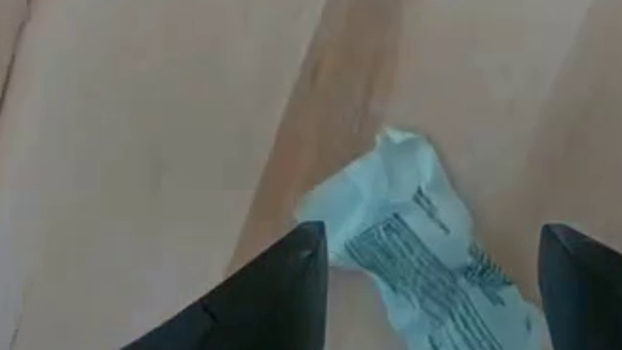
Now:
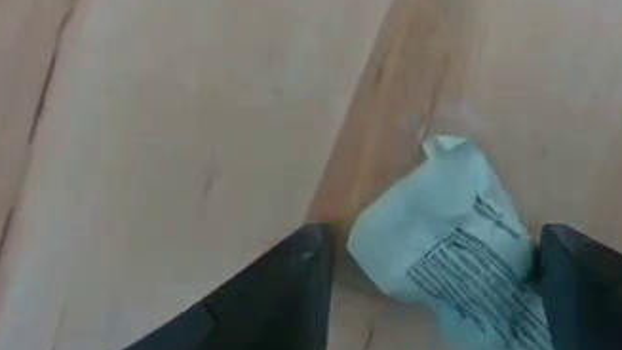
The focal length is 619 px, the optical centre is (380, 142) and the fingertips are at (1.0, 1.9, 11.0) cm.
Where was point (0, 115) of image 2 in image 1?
out of view
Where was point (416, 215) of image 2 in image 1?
[358, 200]
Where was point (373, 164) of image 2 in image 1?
[313, 153]
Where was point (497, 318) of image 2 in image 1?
[425, 296]
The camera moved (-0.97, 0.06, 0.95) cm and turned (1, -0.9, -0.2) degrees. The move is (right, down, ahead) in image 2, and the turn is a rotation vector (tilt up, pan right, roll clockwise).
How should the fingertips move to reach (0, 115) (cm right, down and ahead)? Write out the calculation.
In image 1: out of view, so can't triangulate
Depth by eye ≈ 9.6 cm
Right of the camera = (x - centre x) * depth / focal length = (0 - 380) * 9.6 / 619 = -5.9 cm
Down from the camera = (y - centre y) * depth / focal length = (115 - 142) * 9.6 / 619 = -0.4 cm
From the fingertips = (right, down, depth) - fingertips = (-5.9, -0.4, 9.6) - (1.0, 1.9, 11.0) = (-6.9, -2.3, -1.4) cm
Is that point where the fingertips would close? no
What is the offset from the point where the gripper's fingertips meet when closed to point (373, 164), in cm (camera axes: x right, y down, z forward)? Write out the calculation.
In image 1: (313, 153)
Lens distortion: small
With the camera's turn undone = (313, 153) rotated by (-1, 0.9, 0.2) degrees = (323, 164)
Parallax in x = 323 - 373 = -50 px
Pixels from centre = 323 - 380 = -57 px
Depth = (focal length * move right - pixels from centre * move ahead) / parallax = (619 * (-0.97) - (-57) * 0.95) / (-50) = (-600.43 - (-54.15)) / (-50) = -546.28 / (-50) = 10.9 cm
Right of the camera = (x - centre x) * depth / focal length = (373 - 380) * 10.9 / 619 = -0.1 cm
Down from the camera = (y - centre y) * depth / focal length = (164 - 142) * 10.9 / 619 = 0.4 cm
From the fingertips = (right, down, depth) - fingertips = (-0.1, 0.4, 10.9) - (1.0, 1.9, 11.0) = (-1.1, -1.5, -0.1) cm
Is that point where the fingertips would close? maybe
